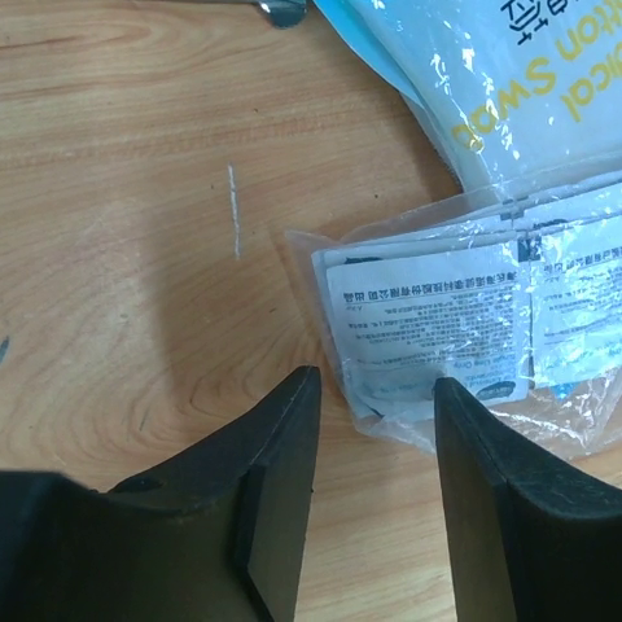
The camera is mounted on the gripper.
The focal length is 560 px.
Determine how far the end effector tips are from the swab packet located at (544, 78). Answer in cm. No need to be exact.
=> 9 cm in a straight line.
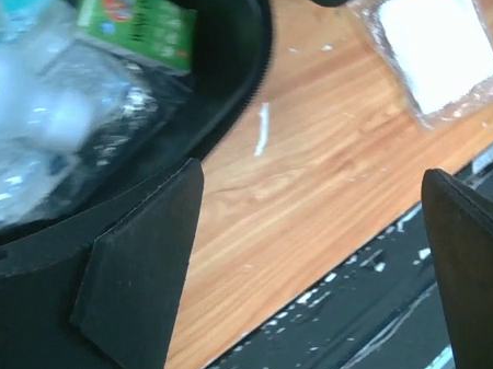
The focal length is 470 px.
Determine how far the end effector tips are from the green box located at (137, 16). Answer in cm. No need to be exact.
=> 13 cm in a straight line.
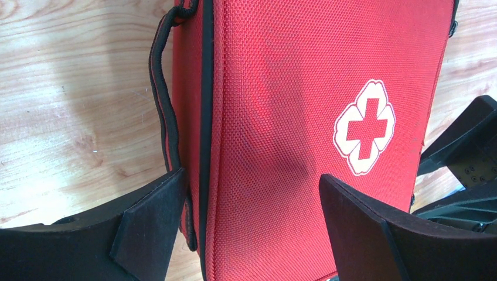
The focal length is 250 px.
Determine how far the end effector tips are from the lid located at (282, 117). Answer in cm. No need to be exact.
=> 4 cm in a straight line.
